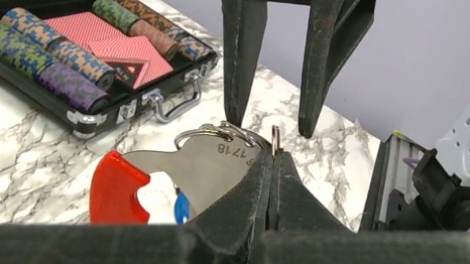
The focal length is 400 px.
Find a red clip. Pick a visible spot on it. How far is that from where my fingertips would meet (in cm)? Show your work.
Where the fingertips would meet: at (275, 161), depth ≈ 14.9 cm
Red clip: at (118, 179), depth ≈ 16.2 cm
Ahead = object depth − fingertip depth = 16.2 − 14.9 = 1.3 cm
Right of the fingertips ≈ -6.5 cm
Down from the fingertips ≈ 0.9 cm
Straight-line distance = √(ahead² + right² + down²) = √(1.3² + (-6.5)² + 0.9²) = 6.7 cm
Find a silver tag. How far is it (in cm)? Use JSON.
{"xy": [204, 167], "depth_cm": 16.1}
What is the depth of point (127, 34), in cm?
59.2
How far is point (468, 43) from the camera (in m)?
0.716
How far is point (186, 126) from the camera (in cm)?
53.2
